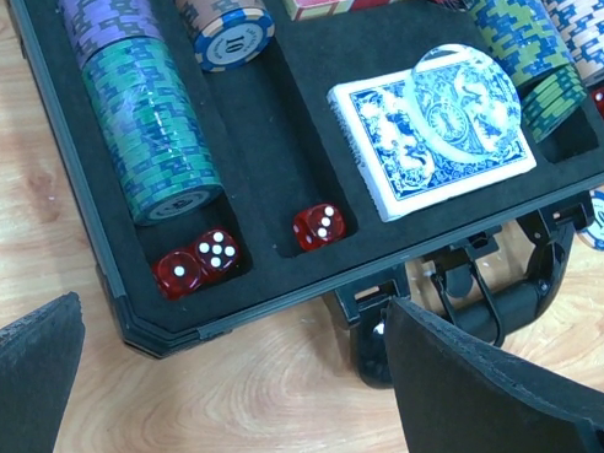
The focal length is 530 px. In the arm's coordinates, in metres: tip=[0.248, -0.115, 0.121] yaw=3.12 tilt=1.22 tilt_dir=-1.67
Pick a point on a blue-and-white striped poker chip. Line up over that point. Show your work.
Blue-and-white striped poker chip: pixel (602, 236)
Spot straight below the gripper: (200, 339)
Offset right in the image ~ 0.258 m
Offset up in the image ~ 0.081 m
Image right, in the arm's axes = (cos(yaw), sin(yaw)) = (cos(3.12), sin(3.12)) = (-1.000, 0.022)
Image up, in the arm's axes = (-sin(yaw), cos(yaw)) = (-0.022, -1.000)
Move = offset right * image right + offset up * image up = 0.258 * (-1.000, 0.022) + 0.081 * (-0.022, -1.000) = (-0.260, -0.075) m
Goal = tip + move = (0.248, -0.115) + (-0.260, -0.075) = (-0.012, -0.190) m
Distance to move = sqrt((-0.260)**2 + (-0.075)**2) = 0.271 m
Lined up already (within 0.02 m)? 0.271 >= 0.02, so no
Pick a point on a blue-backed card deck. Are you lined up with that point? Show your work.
Blue-backed card deck: pixel (436, 138)
Spot straight below the gripper: (200, 339)
Offset right in the image ~ 0.102 m
Offset up in the image ~ 0.092 m
Image right, in the arm's axes = (cos(yaw), sin(yaw)) = (cos(3.12), sin(3.12)) = (-1.000, 0.022)
Image up, in the arm's axes = (-sin(yaw), cos(yaw)) = (-0.022, -1.000)
Move = offset right * image right + offset up * image up = 0.102 * (-1.000, 0.022) + 0.092 * (-0.022, -1.000) = (-0.104, -0.090) m
Goal = tip + move = (0.248, -0.115) + (-0.104, -0.090) = (0.144, -0.205) m
Distance to move = sqrt((-0.104)**2 + (-0.090)**2) = 0.138 m
Lined up (within 0.02 m)? 0.138 >= 0.02, so no
